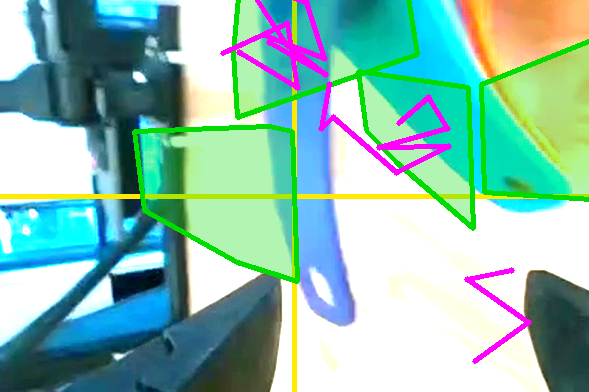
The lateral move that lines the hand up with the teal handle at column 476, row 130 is 1.9 centimetres right.
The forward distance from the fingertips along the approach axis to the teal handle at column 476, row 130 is 3.0 centimetres.
